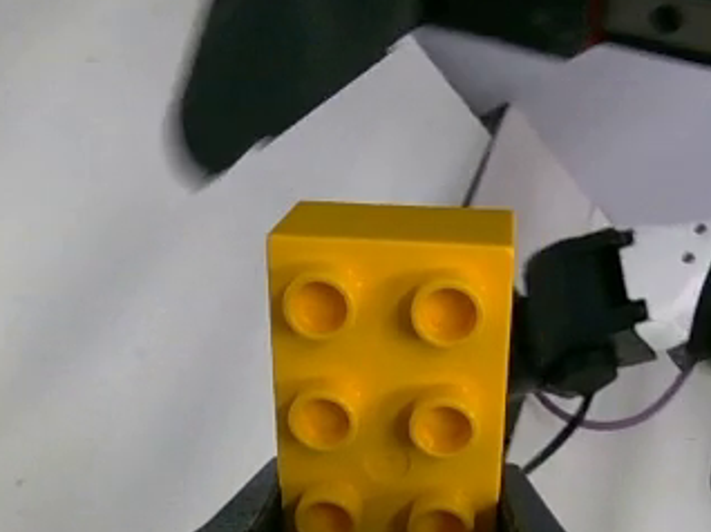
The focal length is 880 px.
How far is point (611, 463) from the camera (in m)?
0.742
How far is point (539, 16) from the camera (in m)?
0.179
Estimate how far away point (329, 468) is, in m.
0.121
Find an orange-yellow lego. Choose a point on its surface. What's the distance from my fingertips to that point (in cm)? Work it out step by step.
Where the fingertips would meet: at (395, 476), depth ≈ 14.9 cm
Orange-yellow lego: at (392, 298), depth ≈ 11.0 cm
Forward = object depth − fingertip depth = 11.0 − 14.9 = -3.9 cm
Right of the fingertips ≈ 0.1 cm
Down from the fingertips ≈ -2.7 cm
Distance = √(forward² + right² + down²) = √((-3.9)² + 0.1² + (-2.7)²) = 4.7 cm
